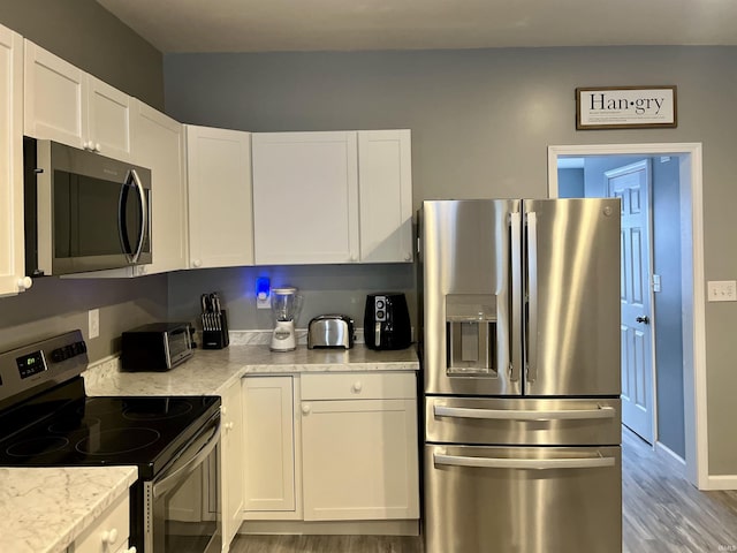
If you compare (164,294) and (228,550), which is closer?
(228,550)

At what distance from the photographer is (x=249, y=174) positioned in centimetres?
299

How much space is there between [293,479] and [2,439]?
1357mm

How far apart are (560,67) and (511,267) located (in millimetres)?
1498

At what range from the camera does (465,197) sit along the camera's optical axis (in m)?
3.25

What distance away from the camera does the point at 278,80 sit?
3.26 m

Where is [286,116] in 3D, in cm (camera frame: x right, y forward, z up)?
(-49, 326, 94)

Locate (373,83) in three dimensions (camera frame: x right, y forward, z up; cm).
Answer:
(3, 324, 113)

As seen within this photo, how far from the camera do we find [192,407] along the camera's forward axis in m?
2.07

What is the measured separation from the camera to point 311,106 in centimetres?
325

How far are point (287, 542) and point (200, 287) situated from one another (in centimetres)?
150

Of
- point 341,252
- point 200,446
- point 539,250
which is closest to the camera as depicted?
point 200,446

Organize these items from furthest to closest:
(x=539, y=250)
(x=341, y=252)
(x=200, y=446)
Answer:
(x=341, y=252)
(x=539, y=250)
(x=200, y=446)

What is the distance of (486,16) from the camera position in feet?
9.11

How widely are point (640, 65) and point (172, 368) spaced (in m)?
3.08

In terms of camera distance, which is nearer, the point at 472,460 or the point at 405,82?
the point at 472,460

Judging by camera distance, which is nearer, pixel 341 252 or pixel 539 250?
pixel 539 250

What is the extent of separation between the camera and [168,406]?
2.09m

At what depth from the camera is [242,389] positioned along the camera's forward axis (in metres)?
2.70

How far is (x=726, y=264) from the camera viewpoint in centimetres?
320

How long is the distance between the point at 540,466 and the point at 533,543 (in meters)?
0.36

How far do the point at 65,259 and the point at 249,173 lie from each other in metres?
1.46

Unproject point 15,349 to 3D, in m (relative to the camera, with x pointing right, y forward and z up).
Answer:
(-1.20, 1.88, -0.25)
